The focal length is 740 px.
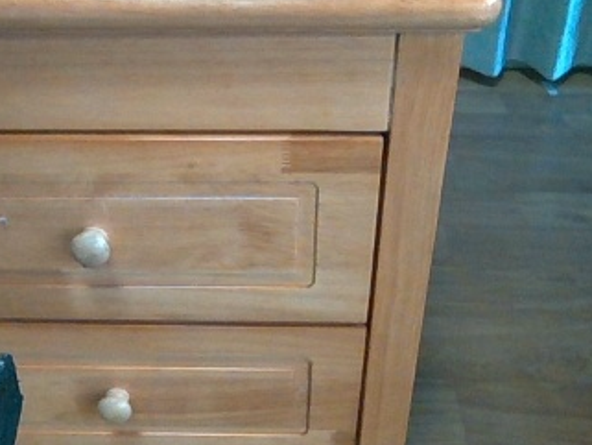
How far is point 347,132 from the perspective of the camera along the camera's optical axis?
1.450 ft

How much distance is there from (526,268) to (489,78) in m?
0.648

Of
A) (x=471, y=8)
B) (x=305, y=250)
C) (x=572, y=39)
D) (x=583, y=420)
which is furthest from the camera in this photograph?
(x=572, y=39)

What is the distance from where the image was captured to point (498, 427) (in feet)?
2.514

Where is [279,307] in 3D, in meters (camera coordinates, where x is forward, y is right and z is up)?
(0.512, -0.012, -0.059)

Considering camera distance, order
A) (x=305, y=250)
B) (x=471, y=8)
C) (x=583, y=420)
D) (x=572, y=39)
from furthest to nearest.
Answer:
(x=572, y=39), (x=583, y=420), (x=305, y=250), (x=471, y=8)

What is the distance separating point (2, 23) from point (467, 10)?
248mm

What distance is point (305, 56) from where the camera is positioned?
41.3cm

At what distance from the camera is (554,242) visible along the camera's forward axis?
104.9 cm

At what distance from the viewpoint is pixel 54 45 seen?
40.4 cm

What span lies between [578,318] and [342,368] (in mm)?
480

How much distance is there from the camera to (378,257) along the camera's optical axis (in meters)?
0.490

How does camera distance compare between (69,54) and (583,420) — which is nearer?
(69,54)

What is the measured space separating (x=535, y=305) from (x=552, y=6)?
74.2 cm

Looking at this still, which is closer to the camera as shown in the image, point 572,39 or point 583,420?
point 583,420

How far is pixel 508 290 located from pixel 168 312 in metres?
0.570

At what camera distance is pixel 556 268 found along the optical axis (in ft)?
3.266

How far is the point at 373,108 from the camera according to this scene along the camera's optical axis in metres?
0.432

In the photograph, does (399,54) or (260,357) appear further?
(260,357)

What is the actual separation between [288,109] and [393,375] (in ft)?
0.748

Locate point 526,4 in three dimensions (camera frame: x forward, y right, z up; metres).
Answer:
(1.452, 0.448, 0.426)

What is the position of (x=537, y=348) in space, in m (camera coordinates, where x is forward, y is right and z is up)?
(0.868, 0.278, -0.145)

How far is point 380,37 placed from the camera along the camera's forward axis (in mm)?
408
